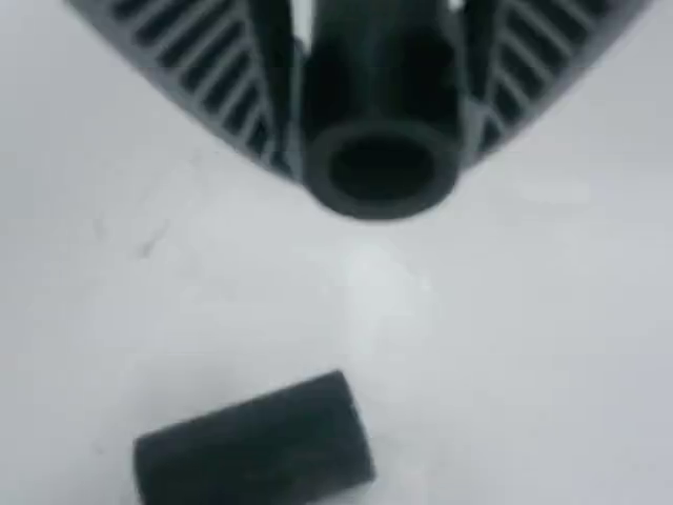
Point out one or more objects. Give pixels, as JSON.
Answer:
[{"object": "black sleeve", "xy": [381, 159]}]

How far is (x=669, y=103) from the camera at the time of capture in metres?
0.158
